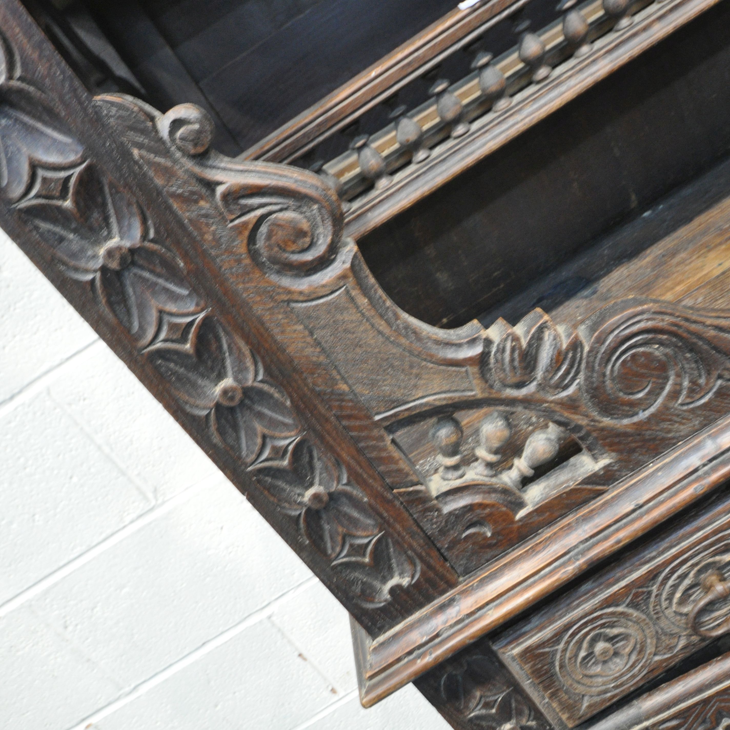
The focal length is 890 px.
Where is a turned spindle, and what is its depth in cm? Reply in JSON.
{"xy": [491, 443], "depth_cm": 54.9}
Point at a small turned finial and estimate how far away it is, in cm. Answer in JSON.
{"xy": [448, 446], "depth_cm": 54.7}
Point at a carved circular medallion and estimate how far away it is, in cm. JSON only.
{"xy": [707, 572], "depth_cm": 58.3}
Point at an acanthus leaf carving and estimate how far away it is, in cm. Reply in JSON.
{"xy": [699, 343], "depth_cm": 53.2}
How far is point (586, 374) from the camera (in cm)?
52.8
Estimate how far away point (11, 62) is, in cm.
43.1
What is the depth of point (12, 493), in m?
0.654
